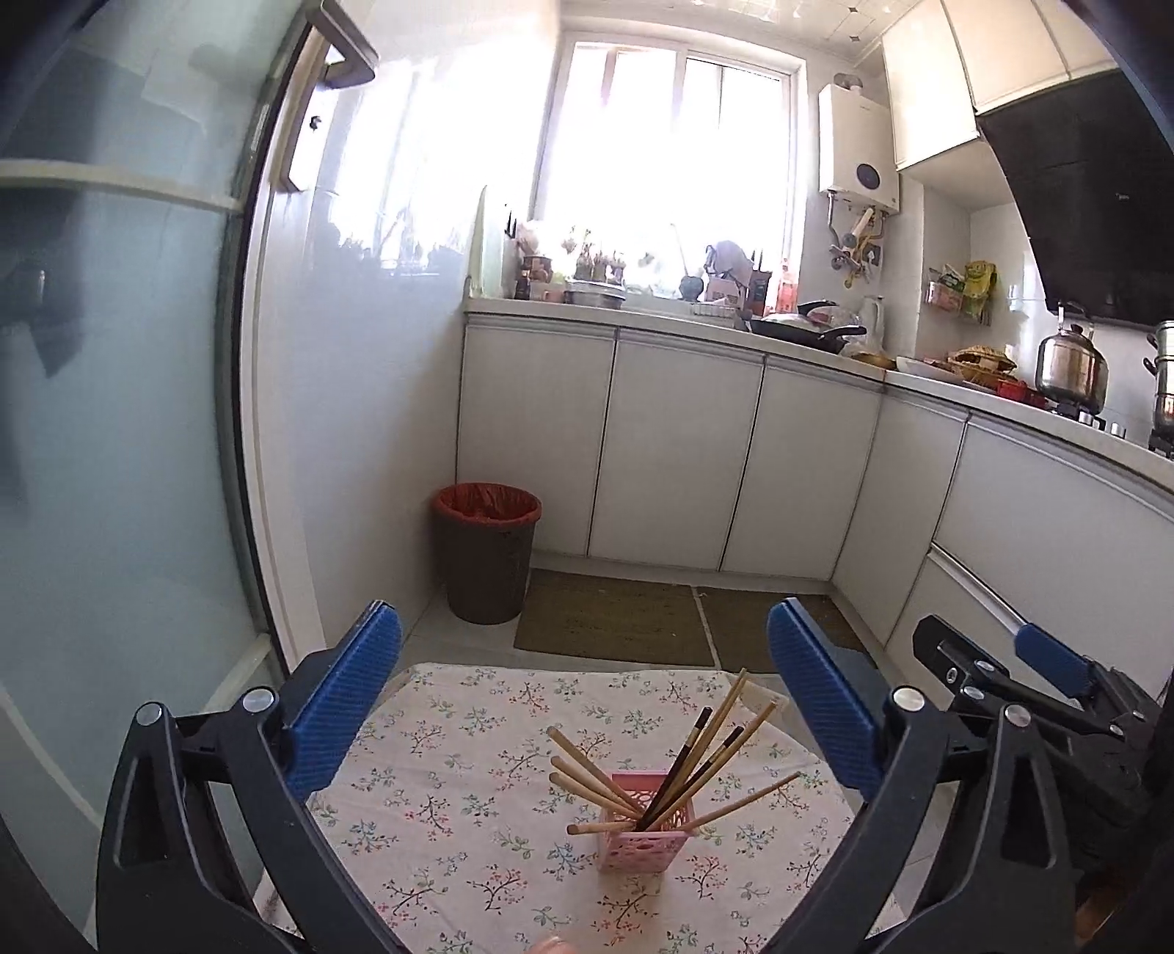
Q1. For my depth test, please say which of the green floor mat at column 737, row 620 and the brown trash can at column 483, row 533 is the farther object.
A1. the green floor mat

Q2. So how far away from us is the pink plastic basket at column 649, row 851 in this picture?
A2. about 30.4 cm

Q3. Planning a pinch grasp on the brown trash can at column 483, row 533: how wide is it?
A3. about 23.0 cm

